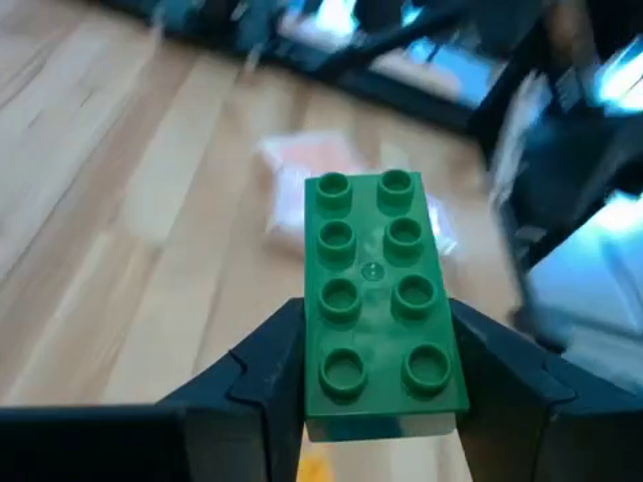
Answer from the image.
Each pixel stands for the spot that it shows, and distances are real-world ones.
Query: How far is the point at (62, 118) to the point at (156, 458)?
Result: About 40.6 centimetres
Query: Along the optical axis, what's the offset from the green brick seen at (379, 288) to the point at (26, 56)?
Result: About 30.5 centimetres
